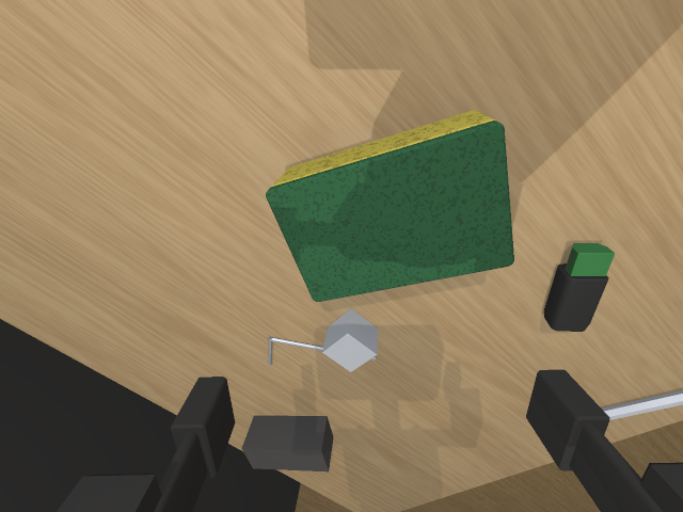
From the viewpoint of this photo, the cube near [351, 340] is 207 mm away.
The camera sees the pencil near [645, 405] at a depth of 234 mm.
Along the camera's viewing axis, point [470, 335] is 228 mm out.
Looking through the camera, the hex key near [291, 344] is about 249 mm away.
Relative to the camera, the plug near [577, 287] sits at a depth of 179 mm.
Relative to the camera, the block near [289, 443] sits at a depth of 281 mm.
The sponge near [399, 209] has a depth from the camera of 143 mm.
